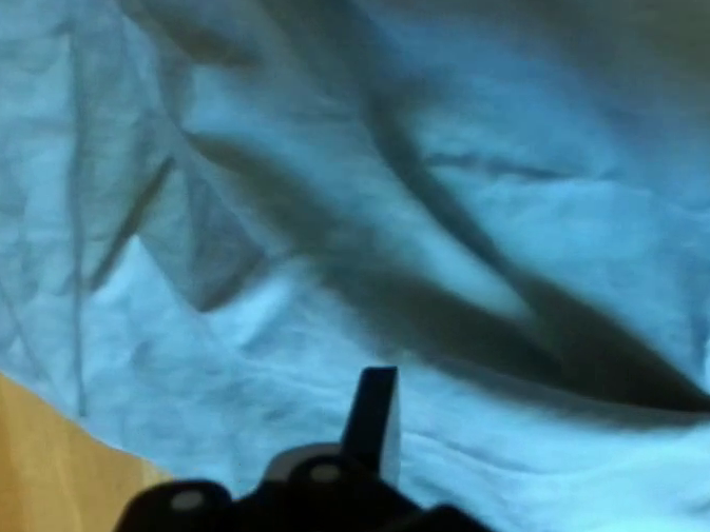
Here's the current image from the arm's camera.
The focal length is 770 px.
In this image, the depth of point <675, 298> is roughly 15.5 centimetres.
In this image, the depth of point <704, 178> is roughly 13.8 centimetres.
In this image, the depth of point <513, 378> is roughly 17.2 centimetres.
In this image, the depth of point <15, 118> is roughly 23.8 centimetres.
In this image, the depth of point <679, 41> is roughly 13.4 centimetres.
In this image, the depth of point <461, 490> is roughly 19.9 centimetres.
